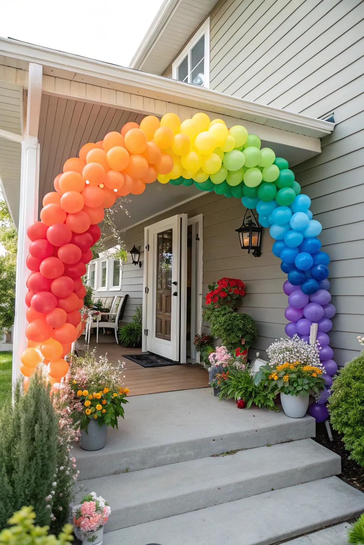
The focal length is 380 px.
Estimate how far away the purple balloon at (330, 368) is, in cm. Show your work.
Edges: (325, 360), (332, 376)
Actual span ≈ 15.2 cm
Apparent span = √((332 - 325)² + (376 - 360)²) = 17 px
Depth = focal length · actual span / apparent span = 380 · 15.2 / 17 = 339.8 cm
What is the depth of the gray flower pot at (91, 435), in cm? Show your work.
Edges: (93, 419), (93, 451)
Actual span ≈ 21.2 cm
Apparent span = 451 - 419 = 32 px
Depth = focal length · actual span / apparent span = 380 · 21.2 / 32 = 251.8 cm
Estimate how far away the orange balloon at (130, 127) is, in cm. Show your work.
Edges: (120, 133), (137, 123)
Actual span ≈ 14.3 cm
Apparent span = √((137 - 120)² + (133 - 123)²) = 20 px
Depth = focal length · actual span / apparent span = 380 · 14.3 / 20 = 271.7 cm
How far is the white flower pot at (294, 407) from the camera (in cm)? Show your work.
Edges: (280, 401), (309, 401)
Actual span ≈ 23.6 cm
Apparent span = 309 - 280 = 29 px
Depth = focal length · actual span / apparent span = 380 · 23.6 / 29 = 309.2 cm
